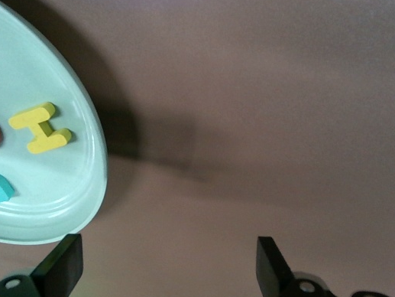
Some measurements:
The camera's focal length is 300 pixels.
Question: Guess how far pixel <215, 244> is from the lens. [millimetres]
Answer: 253 mm

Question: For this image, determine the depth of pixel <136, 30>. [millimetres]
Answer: 162 mm

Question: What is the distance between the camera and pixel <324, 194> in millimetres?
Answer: 212 mm

